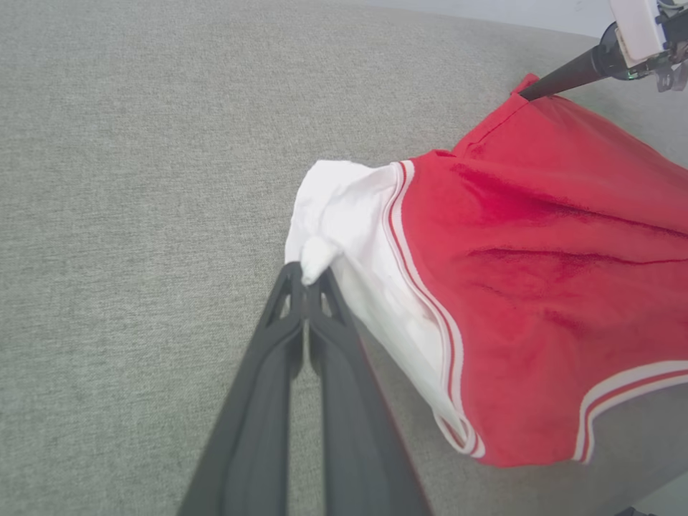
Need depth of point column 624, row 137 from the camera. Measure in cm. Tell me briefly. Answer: Maybe 35 centimeters.
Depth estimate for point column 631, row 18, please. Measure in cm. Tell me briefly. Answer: Roughly 25 centimeters.
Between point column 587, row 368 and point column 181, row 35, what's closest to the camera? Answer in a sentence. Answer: That would be point column 587, row 368.
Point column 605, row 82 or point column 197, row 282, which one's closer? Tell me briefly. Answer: Going with point column 197, row 282.
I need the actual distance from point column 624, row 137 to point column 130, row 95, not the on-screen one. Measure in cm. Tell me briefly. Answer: Just about 44 centimeters.
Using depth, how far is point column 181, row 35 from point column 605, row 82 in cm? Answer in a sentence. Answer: My estimate is 47 centimeters.
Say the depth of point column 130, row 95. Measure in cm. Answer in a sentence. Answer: I'd say 22 centimeters.
